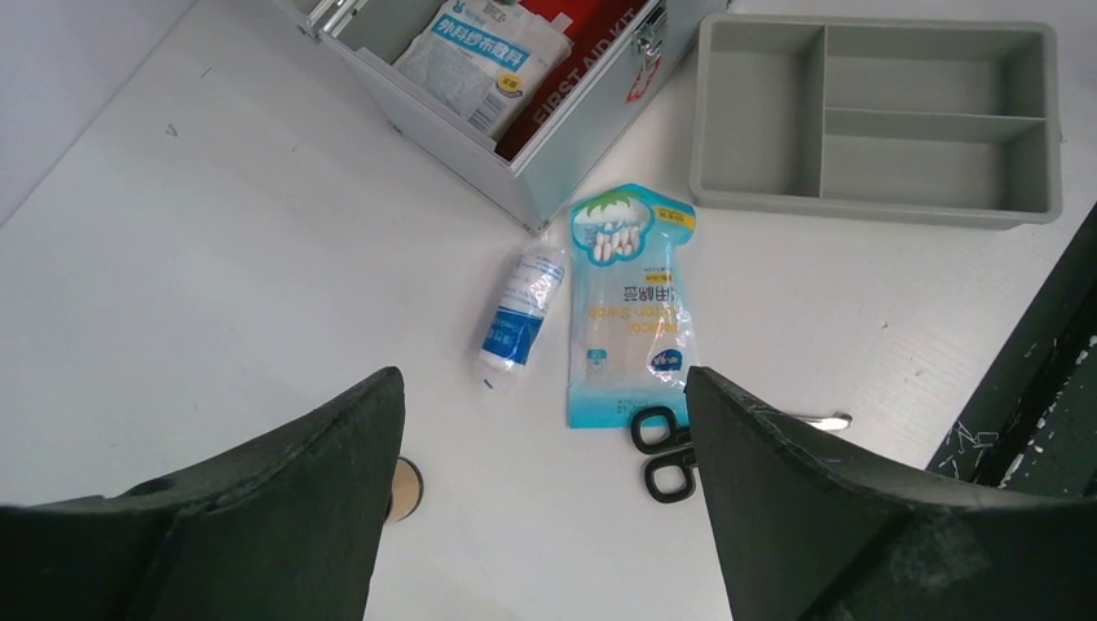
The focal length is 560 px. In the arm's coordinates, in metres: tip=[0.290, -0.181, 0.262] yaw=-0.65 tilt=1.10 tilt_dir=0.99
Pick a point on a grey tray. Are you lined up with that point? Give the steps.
Grey tray: at (873, 119)
Where the gripper would land, going straight down: (593, 413)
Offset right in the picture ≈ 0.202 m
Offset up in the picture ≈ 0.202 m
Picture right, in the arm's axes = (cos(yaw), sin(yaw)) = (cos(-0.65), sin(-0.65)) = (0.796, -0.605)
Picture up, in the arm's axes = (-sin(yaw), cos(yaw)) = (0.605, 0.796)
Move = offset right * picture right + offset up * picture up = 0.202 * (0.796, -0.605) + 0.202 * (0.605, 0.796) = (0.283, 0.039) m
Goal = tip + move = (0.290, -0.181) + (0.283, 0.039) = (0.573, -0.142) m
Distance to move = sqrt(0.283^2 + 0.039^2) = 0.286 m
Lined up (within 0.02 m)? 0.286 >= 0.02, so no
